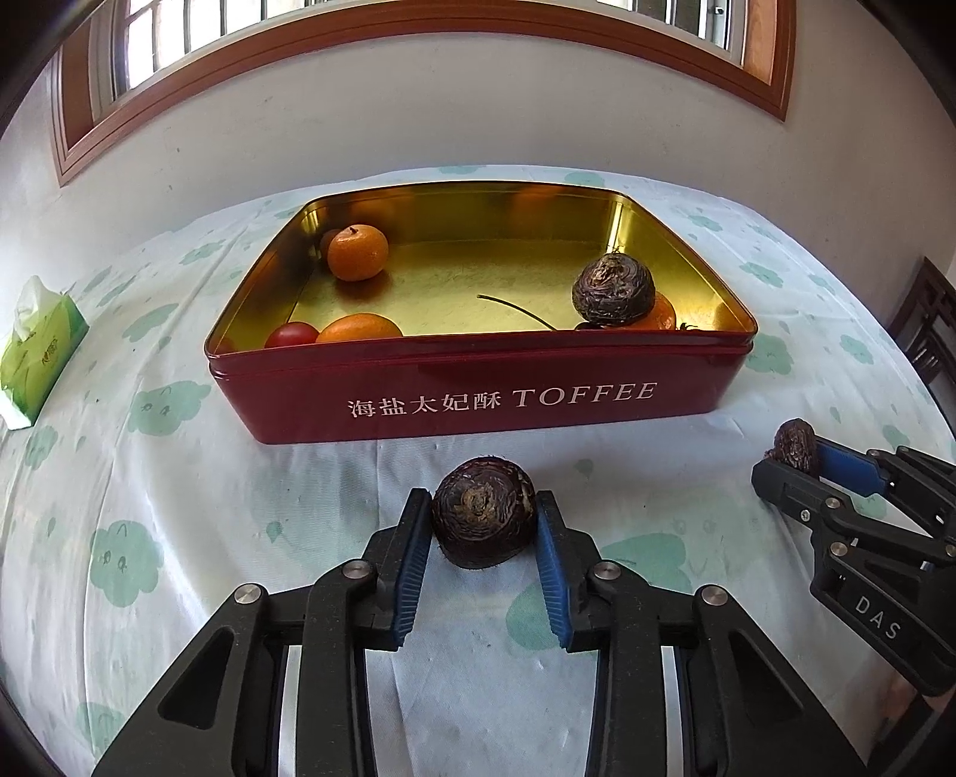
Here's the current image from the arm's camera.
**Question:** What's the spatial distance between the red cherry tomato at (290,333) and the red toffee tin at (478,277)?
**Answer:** approx 0.127 m

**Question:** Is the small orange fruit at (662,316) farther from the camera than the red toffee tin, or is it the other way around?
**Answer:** The red toffee tin, I'd say.

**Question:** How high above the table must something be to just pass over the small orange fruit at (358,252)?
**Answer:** It reaches 0.032 m.

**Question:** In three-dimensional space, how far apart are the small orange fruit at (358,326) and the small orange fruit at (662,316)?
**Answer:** Around 0.140 m, point to point.

